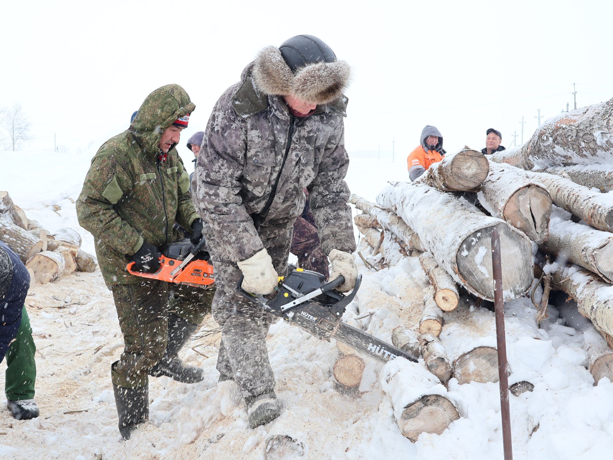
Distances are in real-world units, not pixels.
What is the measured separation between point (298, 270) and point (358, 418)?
2.89ft

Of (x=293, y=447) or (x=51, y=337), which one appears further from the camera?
(x=51, y=337)

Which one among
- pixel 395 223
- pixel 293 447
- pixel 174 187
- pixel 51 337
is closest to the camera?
pixel 293 447

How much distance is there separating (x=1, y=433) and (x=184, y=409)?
3.52ft

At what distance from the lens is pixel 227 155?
2172 mm

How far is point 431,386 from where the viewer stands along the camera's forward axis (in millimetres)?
1996

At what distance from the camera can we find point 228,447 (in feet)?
7.39

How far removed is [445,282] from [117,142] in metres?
2.21

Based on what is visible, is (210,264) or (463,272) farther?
(210,264)

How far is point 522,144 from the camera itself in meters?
4.46

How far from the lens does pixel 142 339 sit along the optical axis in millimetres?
2734

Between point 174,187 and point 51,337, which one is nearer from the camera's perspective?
point 174,187

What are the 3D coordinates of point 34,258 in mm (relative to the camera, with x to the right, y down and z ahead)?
(-3794, 395, 5984)

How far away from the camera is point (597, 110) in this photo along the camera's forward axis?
313 centimetres

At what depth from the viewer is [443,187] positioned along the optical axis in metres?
3.21

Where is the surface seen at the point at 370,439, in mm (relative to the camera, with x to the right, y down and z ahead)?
(313, 1019, 2086)

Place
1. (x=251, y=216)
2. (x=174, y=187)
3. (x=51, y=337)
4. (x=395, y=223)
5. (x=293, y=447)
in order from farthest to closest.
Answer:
1. (x=395, y=223)
2. (x=51, y=337)
3. (x=174, y=187)
4. (x=251, y=216)
5. (x=293, y=447)

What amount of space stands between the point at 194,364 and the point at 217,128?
91.0 inches

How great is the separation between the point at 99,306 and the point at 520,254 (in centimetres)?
505

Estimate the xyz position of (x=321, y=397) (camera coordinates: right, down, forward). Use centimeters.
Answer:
(9, 99, 254)

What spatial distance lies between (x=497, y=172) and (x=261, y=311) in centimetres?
183

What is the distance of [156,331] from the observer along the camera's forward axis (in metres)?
2.79

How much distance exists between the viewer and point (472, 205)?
319 cm
